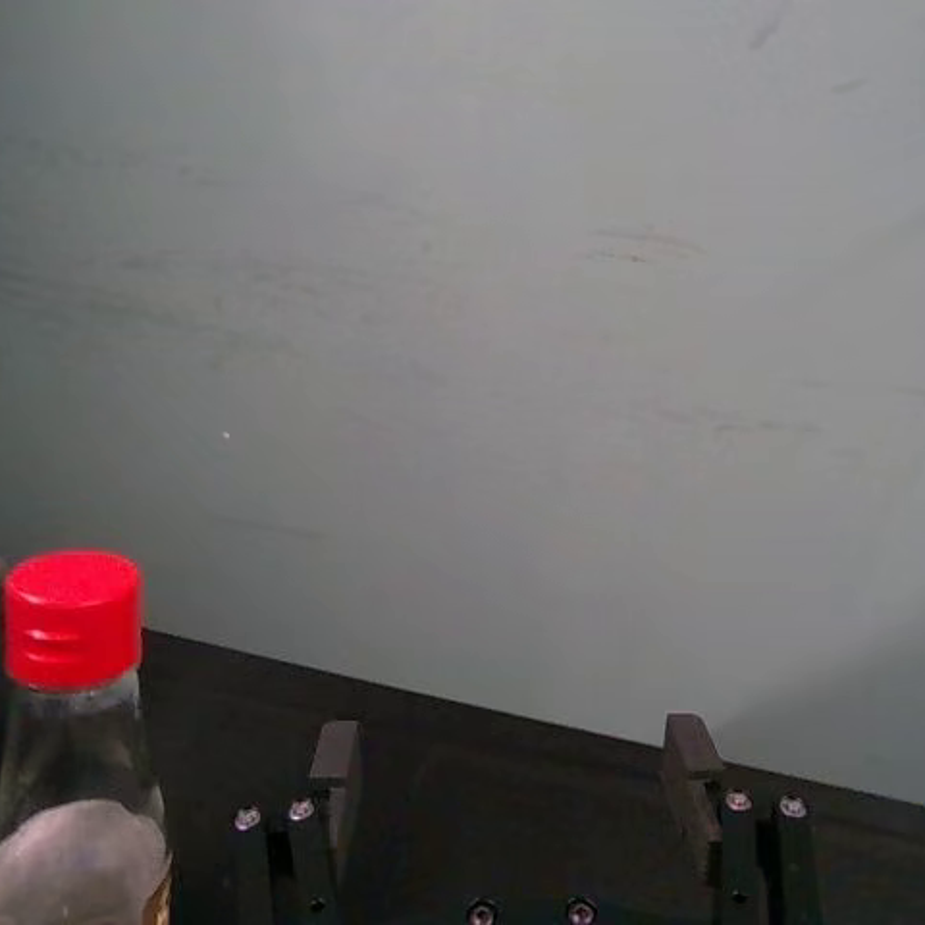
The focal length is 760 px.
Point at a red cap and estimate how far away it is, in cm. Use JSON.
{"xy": [72, 602], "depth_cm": 16.5}
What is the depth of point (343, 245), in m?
0.69
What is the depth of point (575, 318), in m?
0.67
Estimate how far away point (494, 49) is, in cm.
62.5
